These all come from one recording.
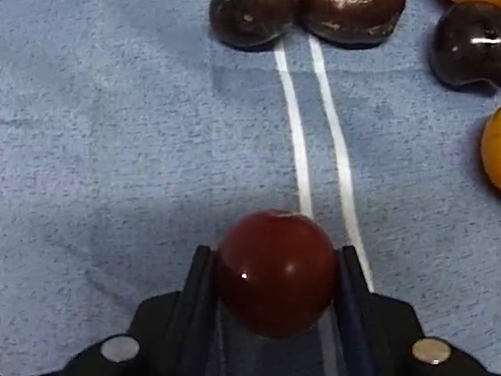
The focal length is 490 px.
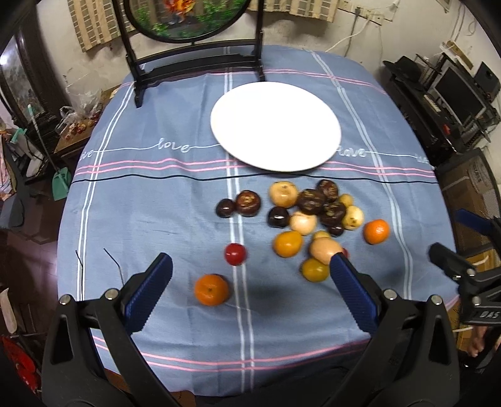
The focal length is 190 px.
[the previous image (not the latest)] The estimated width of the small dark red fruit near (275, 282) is 30 millimetres.
